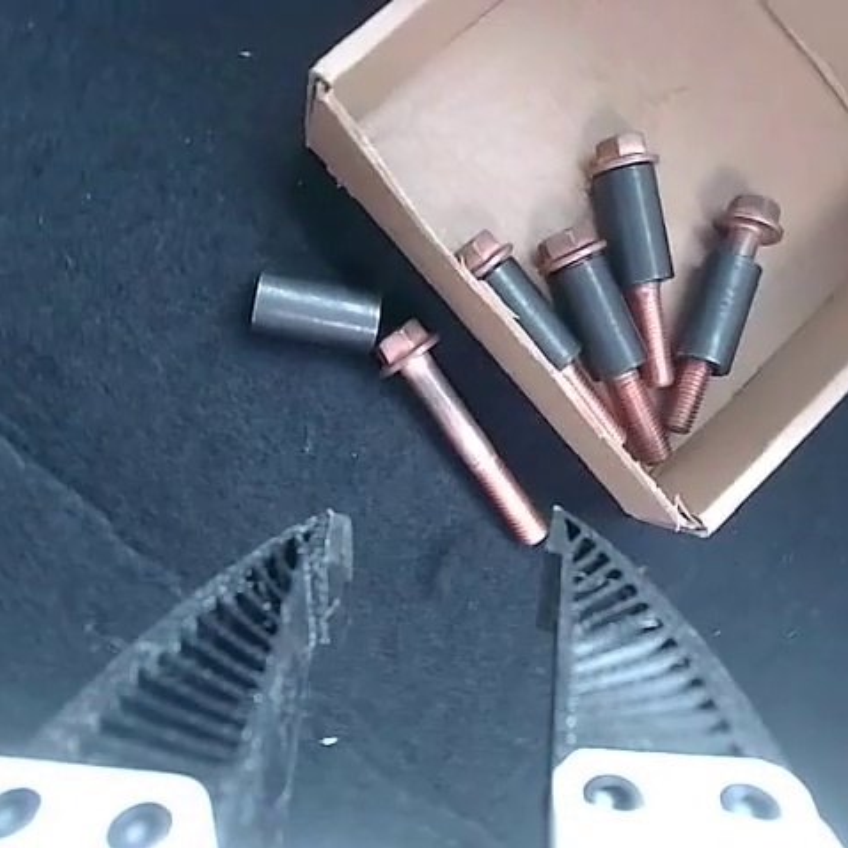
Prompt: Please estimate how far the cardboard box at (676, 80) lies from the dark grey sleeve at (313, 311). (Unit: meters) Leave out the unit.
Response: 0.138

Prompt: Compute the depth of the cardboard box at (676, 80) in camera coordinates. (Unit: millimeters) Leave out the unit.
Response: 252

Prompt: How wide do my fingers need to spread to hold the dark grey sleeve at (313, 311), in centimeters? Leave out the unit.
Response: 1.7

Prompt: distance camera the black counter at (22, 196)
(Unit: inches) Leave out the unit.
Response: 8.7

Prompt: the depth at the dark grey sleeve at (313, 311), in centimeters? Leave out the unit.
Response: 22.0

